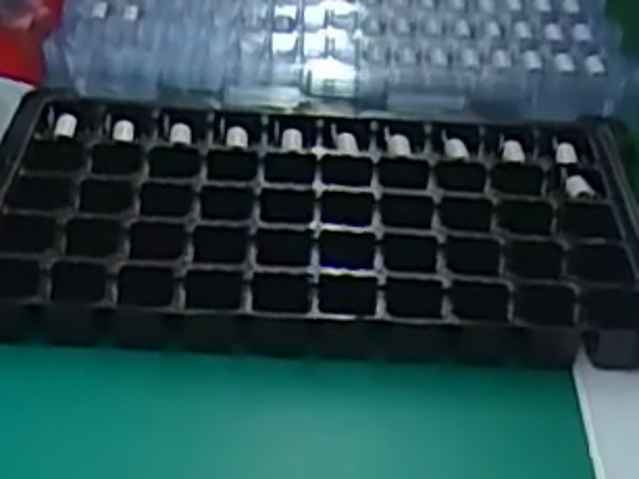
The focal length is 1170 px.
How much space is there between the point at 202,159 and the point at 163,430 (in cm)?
18.7

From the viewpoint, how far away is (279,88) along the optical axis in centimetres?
70.8

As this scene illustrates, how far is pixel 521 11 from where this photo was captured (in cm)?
77.7

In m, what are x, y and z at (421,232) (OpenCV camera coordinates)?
(0.053, -0.004, 0.614)

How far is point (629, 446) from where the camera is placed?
1.917ft

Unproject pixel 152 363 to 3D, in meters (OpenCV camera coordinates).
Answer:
(-0.079, 0.059, 0.561)

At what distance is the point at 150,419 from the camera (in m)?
0.528

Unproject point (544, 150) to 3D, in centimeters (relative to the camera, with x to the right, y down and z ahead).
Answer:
(12.9, -5.1, 67.3)

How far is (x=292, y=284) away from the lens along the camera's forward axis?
0.576 meters

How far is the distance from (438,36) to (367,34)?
4.5cm

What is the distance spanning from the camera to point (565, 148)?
0.669m

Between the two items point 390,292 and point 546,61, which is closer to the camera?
point 390,292

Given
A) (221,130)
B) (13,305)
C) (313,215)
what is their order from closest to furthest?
(13,305) < (313,215) < (221,130)

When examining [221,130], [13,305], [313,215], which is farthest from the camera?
[221,130]

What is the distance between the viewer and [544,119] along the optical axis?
695 millimetres

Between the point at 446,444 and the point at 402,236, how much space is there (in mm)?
130

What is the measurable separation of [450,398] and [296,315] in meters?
0.082

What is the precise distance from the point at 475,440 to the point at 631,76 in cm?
30.5

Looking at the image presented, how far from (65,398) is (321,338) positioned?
121mm

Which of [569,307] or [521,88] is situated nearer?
[569,307]

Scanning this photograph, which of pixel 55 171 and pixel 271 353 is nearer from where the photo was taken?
pixel 271 353

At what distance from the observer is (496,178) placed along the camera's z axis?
65.6 cm

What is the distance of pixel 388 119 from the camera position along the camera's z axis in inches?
27.01
